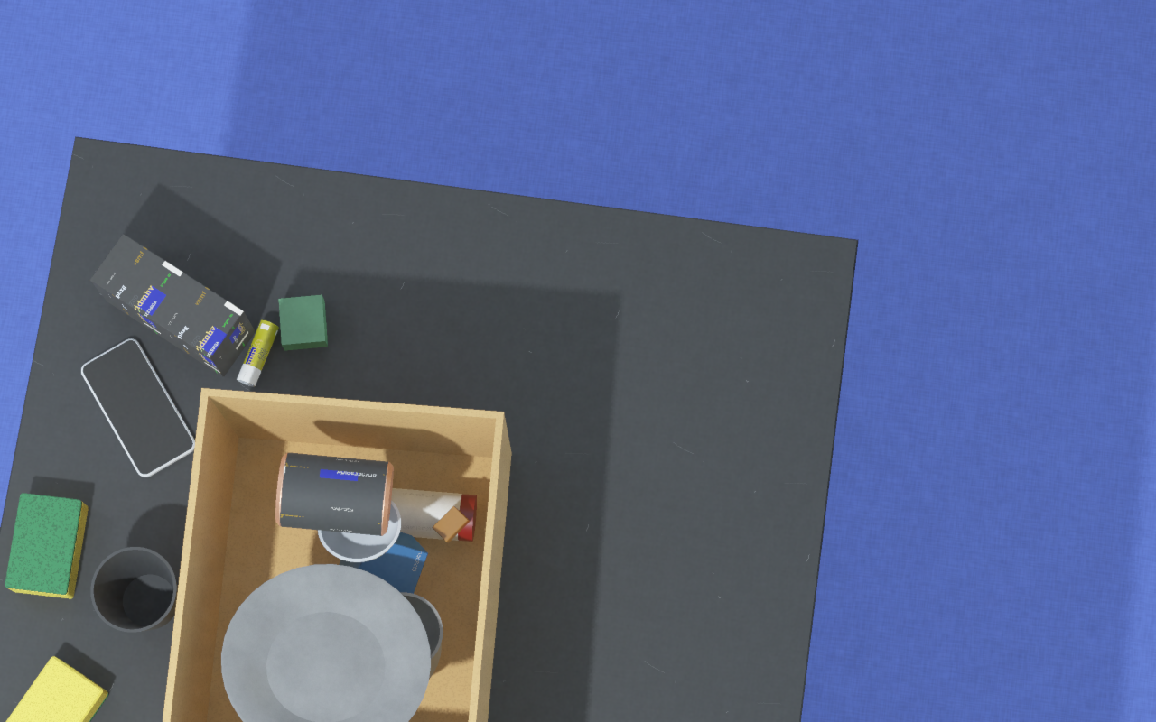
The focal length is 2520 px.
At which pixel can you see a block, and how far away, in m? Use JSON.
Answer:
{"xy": [302, 322], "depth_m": 2.705}

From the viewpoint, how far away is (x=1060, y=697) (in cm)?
346.5

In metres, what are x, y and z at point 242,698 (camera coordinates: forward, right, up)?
(2.443, -0.325, -0.327)

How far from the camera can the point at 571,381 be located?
2.717 m

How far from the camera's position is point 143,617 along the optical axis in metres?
2.661

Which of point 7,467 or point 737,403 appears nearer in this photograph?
point 737,403

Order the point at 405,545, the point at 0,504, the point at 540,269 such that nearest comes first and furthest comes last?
1. the point at 405,545
2. the point at 540,269
3. the point at 0,504

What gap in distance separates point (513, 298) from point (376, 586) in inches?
15.41

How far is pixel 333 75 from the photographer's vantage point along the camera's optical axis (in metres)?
3.672

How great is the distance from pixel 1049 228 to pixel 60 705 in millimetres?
1664

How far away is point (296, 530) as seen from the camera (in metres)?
2.681

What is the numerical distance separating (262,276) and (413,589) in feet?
1.335

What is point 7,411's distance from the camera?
11.700 ft

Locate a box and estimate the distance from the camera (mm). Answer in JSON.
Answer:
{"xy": [173, 305], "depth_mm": 2640}

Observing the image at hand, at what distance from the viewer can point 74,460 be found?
270.3 centimetres

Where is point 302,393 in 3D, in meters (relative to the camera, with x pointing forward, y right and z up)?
(2.717, -0.296, -0.035)

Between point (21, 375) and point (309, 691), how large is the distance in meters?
1.264

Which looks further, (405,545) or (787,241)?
(787,241)

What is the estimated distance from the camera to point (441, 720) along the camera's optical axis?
103.76 inches
